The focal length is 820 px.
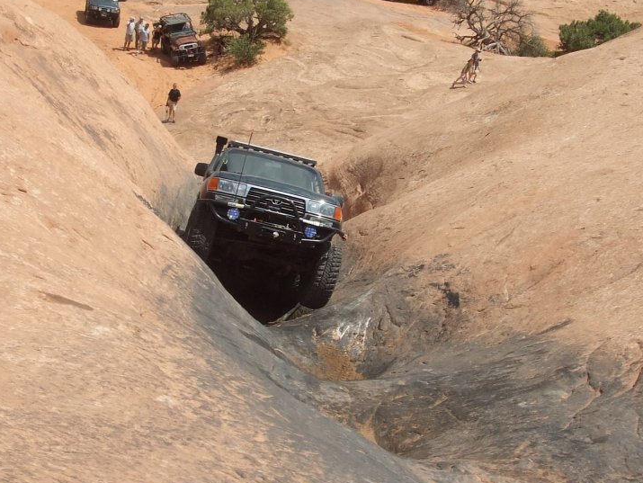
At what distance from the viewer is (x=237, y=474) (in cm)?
409

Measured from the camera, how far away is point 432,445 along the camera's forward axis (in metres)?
6.50

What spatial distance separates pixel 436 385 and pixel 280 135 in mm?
14938

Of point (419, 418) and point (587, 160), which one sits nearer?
point (419, 418)

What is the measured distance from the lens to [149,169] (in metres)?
11.5

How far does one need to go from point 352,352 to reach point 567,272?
2464mm

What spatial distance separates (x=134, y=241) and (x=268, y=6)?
23658 mm

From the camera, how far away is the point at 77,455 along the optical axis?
3668mm

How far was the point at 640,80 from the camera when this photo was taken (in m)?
14.2

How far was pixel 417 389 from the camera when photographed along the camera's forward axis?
7.30 meters

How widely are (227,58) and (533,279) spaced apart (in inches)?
850

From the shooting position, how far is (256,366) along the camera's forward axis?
246 inches

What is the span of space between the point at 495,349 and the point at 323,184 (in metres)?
3.52

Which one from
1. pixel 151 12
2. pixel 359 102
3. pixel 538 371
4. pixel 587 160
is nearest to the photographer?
pixel 538 371

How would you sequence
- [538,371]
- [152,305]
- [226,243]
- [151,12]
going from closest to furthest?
[152,305], [538,371], [226,243], [151,12]

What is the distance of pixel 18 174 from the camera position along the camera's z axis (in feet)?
21.1

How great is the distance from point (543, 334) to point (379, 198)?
760cm

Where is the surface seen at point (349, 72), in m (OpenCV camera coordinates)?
(0.85, -5.29, 25.97)

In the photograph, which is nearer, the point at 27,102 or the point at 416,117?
the point at 27,102

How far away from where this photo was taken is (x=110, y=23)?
1243 inches

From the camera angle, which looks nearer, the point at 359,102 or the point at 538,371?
the point at 538,371

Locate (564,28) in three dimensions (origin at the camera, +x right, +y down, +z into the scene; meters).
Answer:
(9.97, -8.79, 34.91)

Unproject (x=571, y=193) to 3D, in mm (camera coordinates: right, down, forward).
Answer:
(3092, -589, 10489)
